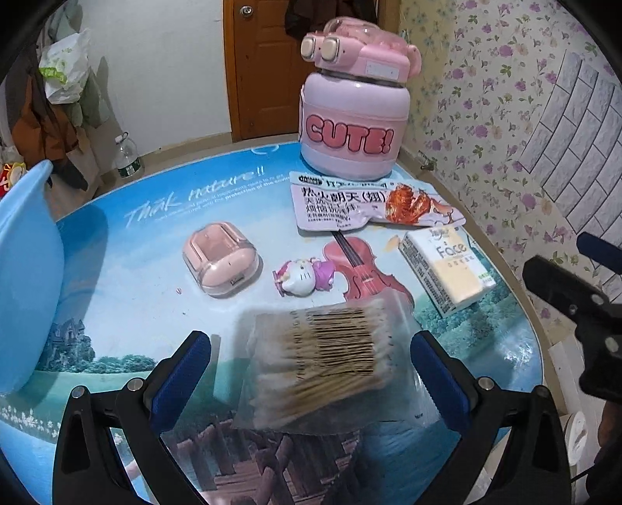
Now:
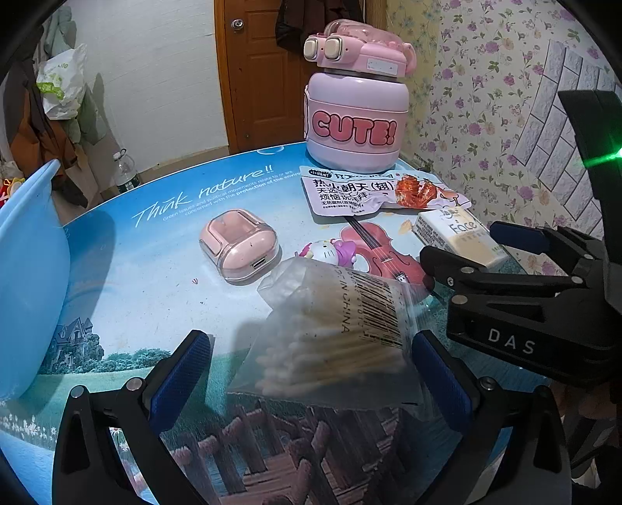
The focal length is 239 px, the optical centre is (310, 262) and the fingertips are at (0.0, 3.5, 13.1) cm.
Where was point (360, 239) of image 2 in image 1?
[343, 256]
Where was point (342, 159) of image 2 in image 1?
[335, 166]
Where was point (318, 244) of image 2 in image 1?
[296, 264]
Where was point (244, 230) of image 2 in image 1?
[226, 245]
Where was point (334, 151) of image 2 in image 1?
[326, 157]
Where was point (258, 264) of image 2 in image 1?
[237, 281]
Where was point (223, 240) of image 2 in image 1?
[203, 257]
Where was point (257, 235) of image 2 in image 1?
[236, 253]
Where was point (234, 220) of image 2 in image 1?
[217, 234]
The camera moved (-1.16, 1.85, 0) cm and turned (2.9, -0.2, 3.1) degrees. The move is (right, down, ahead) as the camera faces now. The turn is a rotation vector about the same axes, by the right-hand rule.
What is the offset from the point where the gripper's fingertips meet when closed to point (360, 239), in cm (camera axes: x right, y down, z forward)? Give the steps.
Match in image 1: (343, 256)
Lens distortion: small
With the camera's turn undone = (343, 256) rotated by (-2.9, 0.2, -3.1) degrees = (344, 266)
Parallax in y = 266 − 239 = 27 px
Pixels from centre = 266 − 262 = 4 px
Depth = (focal length × move down − pixels from centre × move ahead) / parallax = (239 × 1.85 − 4 × 0) / 27 = (442.15 − 0) / 27 = 442.15 / 27 = 16.4 cm
Right of the camera = (x − centre x) × depth / focal length = (360 − 310) × 16.4 / 239 = 3.4 cm
Down from the camera = (y − centre y) × depth / focal length = (239 − 262) × 16.4 / 239 = -1.6 cm
From the fingertips = (right, down, depth) − fingertips = (3.4, -1.6, 16.4) − (0.0, 3.5, 13.1) = (3.4, -5.1, 3.3) cm
If I closed now, would that point be between the fingertips? no
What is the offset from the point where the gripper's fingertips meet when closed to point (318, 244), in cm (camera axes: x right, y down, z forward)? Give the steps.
Match in image 1: (296, 264)
Lens distortion: small
With the camera's turn undone = (296, 264) rotated by (-2.9, 0.2, -3.1) degrees = (297, 277)
Parallax in y = 277 − 244 = 33 px
Pixels from centre = 277 − 262 = 15 px
Depth = (focal length × move down − pixels from centre × move ahead) / parallax = (239 × 1.85 − 15 × 0) / 33 = (442.15 − 0) / 33 = 442.15 / 33 = 13.4 cm
Right of the camera = (x − centre x) × depth / focal length = (318 − 310) × 13.4 / 239 = 0.4 cm
Down from the camera = (y − centre y) × depth / focal length = (244 − 262) × 13.4 / 239 = -1.0 cm
From the fingertips = (right, down, depth) − fingertips = (0.4, -1.0, 13.4) − (0.0, 3.5, 13.1) = (0.4, -4.5, 0.3) cm
If I closed now, would that point be between the fingertips? no
